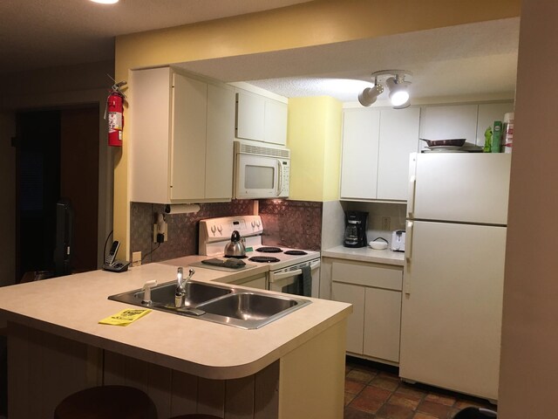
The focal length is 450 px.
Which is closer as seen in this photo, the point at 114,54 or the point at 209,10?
the point at 209,10

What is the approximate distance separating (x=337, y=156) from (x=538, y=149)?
10.9ft

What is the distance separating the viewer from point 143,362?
1.93m

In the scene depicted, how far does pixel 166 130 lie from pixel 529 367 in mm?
2362

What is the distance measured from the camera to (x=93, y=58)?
3344mm

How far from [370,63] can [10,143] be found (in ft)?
11.2

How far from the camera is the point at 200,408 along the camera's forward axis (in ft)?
5.95

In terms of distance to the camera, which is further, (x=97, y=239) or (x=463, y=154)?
(x=97, y=239)

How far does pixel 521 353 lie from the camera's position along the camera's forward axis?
2.52ft

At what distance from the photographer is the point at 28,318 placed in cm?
185

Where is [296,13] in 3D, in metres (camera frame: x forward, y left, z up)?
(2.17, -0.09, 0.94)

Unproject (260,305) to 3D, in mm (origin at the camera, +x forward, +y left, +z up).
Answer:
(2291, 95, -486)

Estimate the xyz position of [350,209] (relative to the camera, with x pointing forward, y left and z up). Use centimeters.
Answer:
(433, -68, 0)

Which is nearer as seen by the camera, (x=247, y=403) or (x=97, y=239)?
(x=247, y=403)

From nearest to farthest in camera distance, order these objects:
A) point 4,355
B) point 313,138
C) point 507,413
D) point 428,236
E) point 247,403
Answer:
1. point 507,413
2. point 247,403
3. point 4,355
4. point 428,236
5. point 313,138

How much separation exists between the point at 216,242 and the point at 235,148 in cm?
78

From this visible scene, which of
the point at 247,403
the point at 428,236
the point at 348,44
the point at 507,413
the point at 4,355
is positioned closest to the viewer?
the point at 507,413

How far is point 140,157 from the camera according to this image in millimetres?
2811

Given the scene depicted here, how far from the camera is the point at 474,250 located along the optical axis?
10.1ft

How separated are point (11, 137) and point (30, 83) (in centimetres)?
60

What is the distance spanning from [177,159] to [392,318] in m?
2.06

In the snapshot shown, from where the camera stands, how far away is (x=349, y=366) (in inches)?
149

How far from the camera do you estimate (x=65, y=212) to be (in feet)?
8.85
